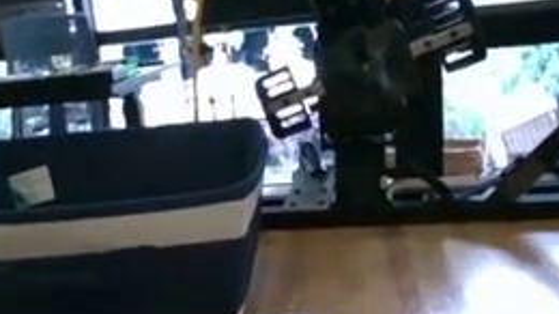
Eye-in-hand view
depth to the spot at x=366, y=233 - 30.4 in.
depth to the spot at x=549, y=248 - 27.3 in.
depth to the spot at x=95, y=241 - 18.3 in.
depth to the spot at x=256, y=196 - 19.2 in.
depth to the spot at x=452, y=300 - 23.1 in.
